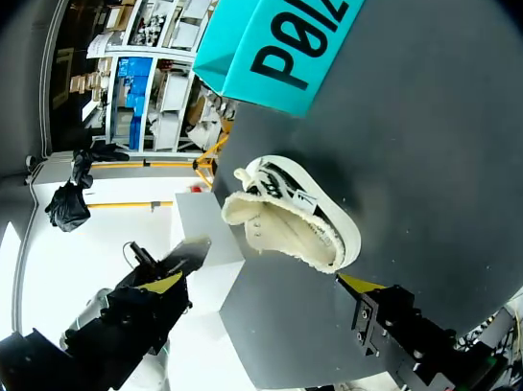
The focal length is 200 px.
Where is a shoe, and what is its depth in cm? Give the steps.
Location: (290, 224)
Edge pixels: (259, 252), (321, 188)
Span in pixels = √((321 - 259)² + (252 - 188)²) = 89 px
Actual span ≈ 12.7 cm
Depth = focal length · actual span / span in pixels = 200 · 12.7 / 89 = 28.5 cm
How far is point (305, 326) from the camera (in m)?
0.336
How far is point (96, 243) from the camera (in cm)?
138.6
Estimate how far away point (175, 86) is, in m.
1.629
